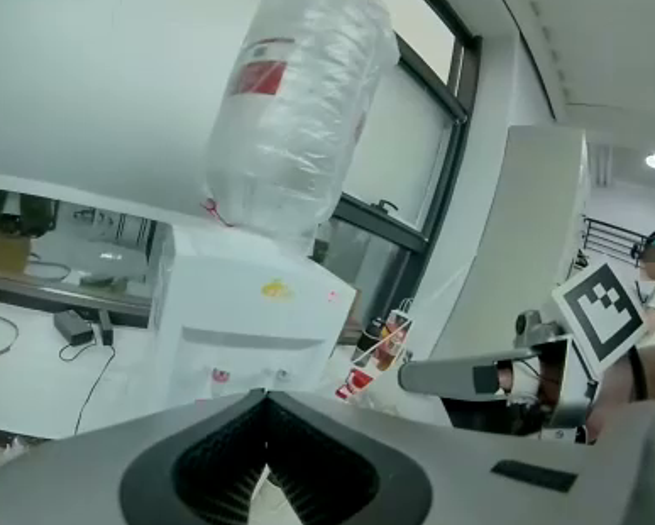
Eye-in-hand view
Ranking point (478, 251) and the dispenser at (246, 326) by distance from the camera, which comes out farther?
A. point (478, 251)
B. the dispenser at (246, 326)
A
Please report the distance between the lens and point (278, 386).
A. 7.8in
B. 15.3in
B
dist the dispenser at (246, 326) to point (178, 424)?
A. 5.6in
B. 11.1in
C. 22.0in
B
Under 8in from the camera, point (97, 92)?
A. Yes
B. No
B
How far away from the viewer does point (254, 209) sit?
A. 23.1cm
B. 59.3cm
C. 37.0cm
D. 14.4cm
C
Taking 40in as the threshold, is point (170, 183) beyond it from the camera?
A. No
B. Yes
A
